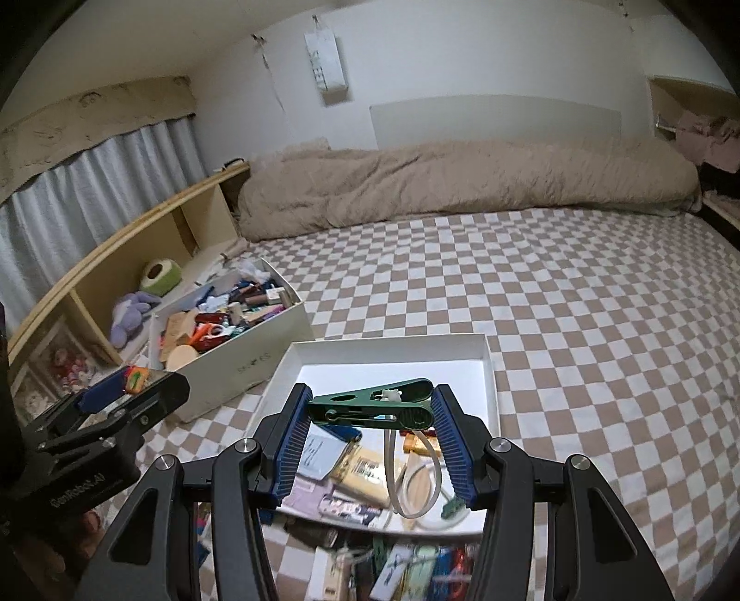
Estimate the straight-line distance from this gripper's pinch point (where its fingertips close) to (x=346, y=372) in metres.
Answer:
0.334

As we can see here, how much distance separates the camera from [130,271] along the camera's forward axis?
0.734 metres

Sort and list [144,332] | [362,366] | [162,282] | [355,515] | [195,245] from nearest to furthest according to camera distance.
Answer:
[355,515]
[362,366]
[144,332]
[162,282]
[195,245]

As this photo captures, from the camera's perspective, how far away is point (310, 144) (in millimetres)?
991

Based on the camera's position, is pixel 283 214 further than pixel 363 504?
Yes

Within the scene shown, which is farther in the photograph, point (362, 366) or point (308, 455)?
point (362, 366)

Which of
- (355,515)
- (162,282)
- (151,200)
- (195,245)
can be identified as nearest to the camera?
(355,515)

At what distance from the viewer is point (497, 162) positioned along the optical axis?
772mm

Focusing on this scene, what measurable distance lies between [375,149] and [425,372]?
3.264ft

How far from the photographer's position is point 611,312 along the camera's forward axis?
39.3 centimetres

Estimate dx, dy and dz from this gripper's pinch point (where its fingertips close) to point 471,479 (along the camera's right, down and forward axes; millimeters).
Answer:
(26, 8, -63)

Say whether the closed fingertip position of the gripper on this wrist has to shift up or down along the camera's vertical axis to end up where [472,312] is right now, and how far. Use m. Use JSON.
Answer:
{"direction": "up", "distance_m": 0.046}

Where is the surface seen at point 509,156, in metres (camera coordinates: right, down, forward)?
(0.452, -0.531, 0.755)

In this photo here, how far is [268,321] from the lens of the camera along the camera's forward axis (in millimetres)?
439

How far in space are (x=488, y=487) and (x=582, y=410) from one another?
344 mm

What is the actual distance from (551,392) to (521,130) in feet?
3.528

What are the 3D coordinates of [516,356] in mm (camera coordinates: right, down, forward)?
(219, 59, 395)

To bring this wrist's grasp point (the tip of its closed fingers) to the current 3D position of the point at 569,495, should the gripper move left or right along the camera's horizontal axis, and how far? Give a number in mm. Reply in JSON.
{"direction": "right", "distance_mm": 52}

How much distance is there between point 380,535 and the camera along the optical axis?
225mm

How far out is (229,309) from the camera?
48.1 centimetres

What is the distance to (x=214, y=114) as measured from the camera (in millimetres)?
969

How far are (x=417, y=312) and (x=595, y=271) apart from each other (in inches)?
16.80

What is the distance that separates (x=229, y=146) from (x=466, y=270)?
1258mm

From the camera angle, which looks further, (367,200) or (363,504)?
(367,200)

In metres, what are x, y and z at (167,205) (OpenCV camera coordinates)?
(-0.642, -0.350, 0.668)

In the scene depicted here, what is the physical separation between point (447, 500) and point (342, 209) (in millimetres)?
898

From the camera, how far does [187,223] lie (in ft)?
3.307
